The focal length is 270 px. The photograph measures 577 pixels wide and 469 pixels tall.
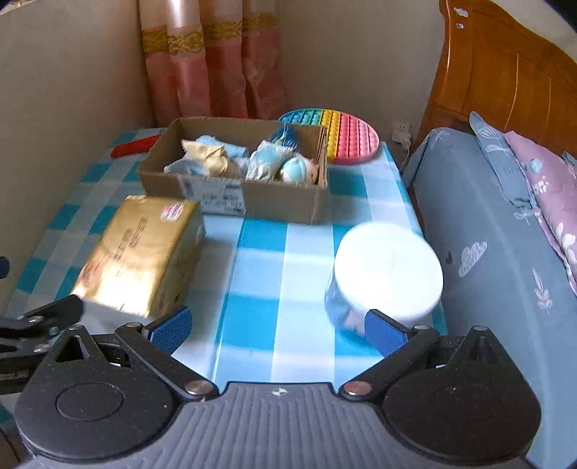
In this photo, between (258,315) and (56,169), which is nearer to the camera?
(258,315)

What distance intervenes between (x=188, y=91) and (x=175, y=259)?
0.437 m

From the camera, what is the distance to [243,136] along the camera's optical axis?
37.5cm

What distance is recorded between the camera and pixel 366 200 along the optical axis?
365 millimetres

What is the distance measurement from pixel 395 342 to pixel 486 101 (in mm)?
1149

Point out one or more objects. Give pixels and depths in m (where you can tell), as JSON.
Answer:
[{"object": "jar", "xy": [386, 271], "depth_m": 0.206}, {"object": "bumpy rainbow silicone disc", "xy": [343, 137], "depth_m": 0.452}, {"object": "blue-and-white checked tablecloth", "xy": [260, 260], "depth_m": 0.295}, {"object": "shallow corrugated cardboard box", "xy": [234, 173]}]

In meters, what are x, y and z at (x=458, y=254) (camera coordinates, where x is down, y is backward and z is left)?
(0.021, -0.661, -0.522)

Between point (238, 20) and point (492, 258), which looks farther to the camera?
point (492, 258)

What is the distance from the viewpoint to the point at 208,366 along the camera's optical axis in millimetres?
219

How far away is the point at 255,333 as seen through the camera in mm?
242

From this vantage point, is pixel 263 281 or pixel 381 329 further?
pixel 263 281

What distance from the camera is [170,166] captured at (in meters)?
0.313

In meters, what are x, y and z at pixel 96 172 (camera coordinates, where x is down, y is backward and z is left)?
(-0.138, -0.397, 0.338)

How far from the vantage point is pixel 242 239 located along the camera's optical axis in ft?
1.022

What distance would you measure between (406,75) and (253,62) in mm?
682

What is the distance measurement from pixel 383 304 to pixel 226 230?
20.3 cm

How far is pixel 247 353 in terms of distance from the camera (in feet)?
0.754

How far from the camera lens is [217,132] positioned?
14.66 inches
